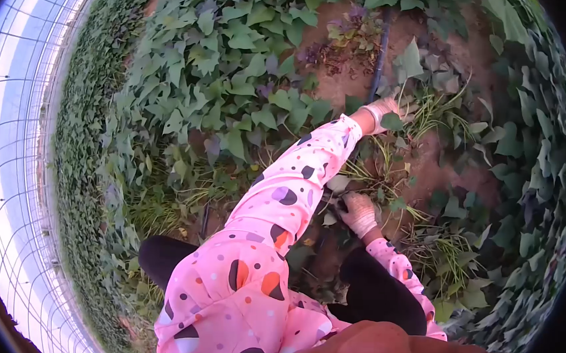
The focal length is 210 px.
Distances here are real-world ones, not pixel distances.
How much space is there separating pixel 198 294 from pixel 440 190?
701mm

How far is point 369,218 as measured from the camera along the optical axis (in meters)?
0.530

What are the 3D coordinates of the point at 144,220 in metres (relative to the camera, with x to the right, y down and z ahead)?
(-0.587, 0.196, 0.716)

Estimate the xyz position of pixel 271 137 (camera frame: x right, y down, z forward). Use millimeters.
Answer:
(-34, -119, 625)

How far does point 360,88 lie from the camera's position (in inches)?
23.04

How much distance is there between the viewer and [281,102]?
1.621 ft

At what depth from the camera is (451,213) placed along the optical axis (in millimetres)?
411

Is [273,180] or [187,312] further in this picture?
[273,180]

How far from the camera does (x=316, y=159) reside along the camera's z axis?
31.2 cm

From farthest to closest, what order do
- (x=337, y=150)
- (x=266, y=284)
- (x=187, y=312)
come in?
1. (x=337, y=150)
2. (x=266, y=284)
3. (x=187, y=312)

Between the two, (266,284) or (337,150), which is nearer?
(266,284)

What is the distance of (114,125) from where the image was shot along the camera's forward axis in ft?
2.430

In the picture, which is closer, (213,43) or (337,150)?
(337,150)

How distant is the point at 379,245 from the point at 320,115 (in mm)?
353

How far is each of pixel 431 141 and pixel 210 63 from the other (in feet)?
2.325

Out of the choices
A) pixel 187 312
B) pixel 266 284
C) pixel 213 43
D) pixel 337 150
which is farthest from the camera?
pixel 213 43

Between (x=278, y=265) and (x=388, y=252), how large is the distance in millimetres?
377

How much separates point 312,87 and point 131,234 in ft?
2.831

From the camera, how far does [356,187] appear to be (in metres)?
0.578

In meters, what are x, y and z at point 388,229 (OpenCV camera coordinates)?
(0.334, 0.170, 0.574)

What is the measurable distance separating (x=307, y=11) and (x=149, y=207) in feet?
3.072

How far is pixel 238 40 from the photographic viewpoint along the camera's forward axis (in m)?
0.486

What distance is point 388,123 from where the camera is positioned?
0.420 meters
